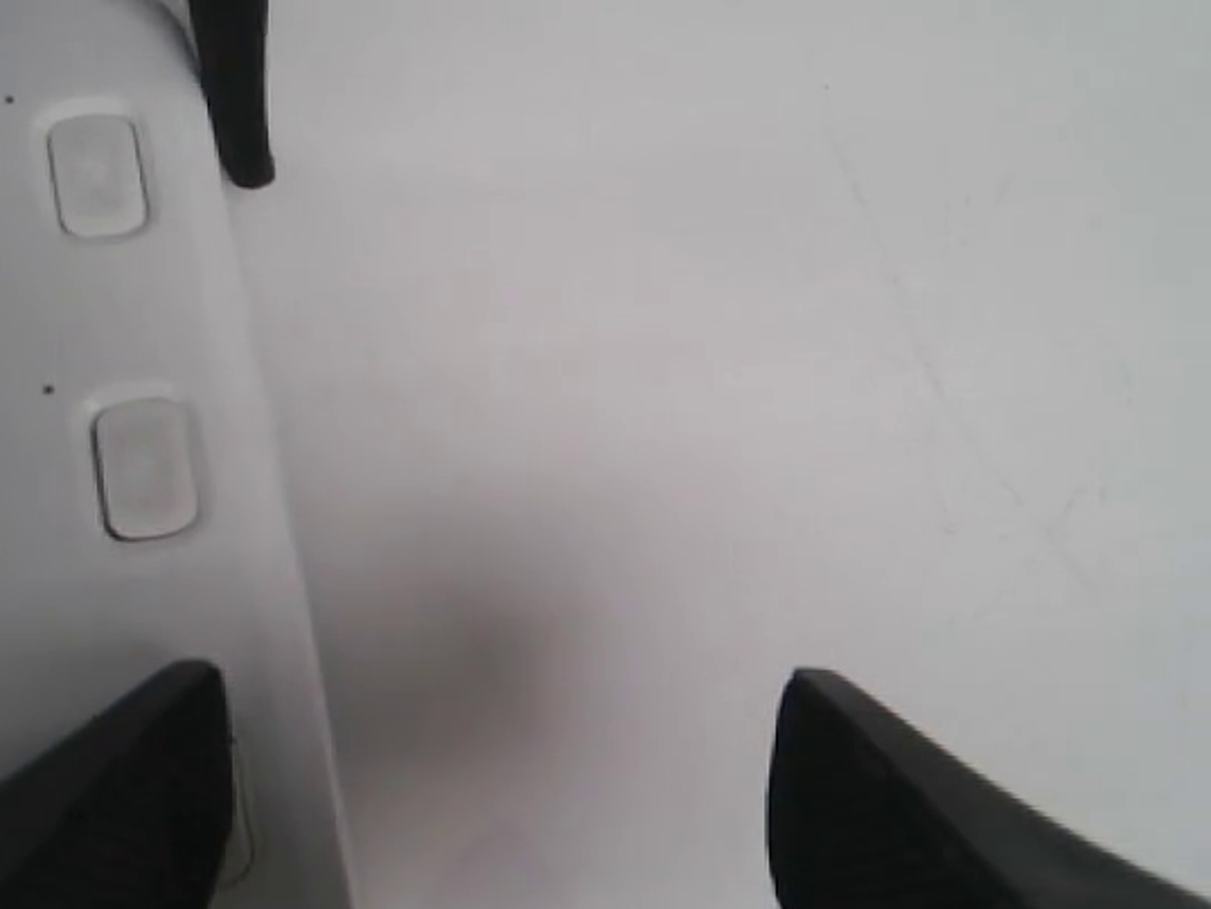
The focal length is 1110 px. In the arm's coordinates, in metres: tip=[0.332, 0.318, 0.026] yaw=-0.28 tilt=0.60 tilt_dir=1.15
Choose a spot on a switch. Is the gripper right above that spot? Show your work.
Switch: pixel (140, 436)
Going straight down, the gripper lands at: (463, 792)
Gap right in the image ≈ -0.043 m
Gap up in the image ≈ 0.043 m
Image right, in the arm's axes = (cos(yaw), sin(yaw)) = (cos(-0.28), sin(-0.28)) = (0.961, -0.276)
Image up, in the arm's axes = (-sin(yaw), cos(yaw)) = (0.276, 0.961)
Move = gap right * image right + gap up * image up = -0.043 * (0.961, -0.276) + 0.043 * (0.276, 0.961) = (-0.029, 0.053) m
Target = tip + move = (0.332, 0.318) + (-0.029, 0.053) = (0.303, 0.371) m
Length of the move = sqrt((-0.029)^2 + 0.053^2) = 0.060 m
Lined up (within 0.02 m)? 0.060 >= 0.02, so no
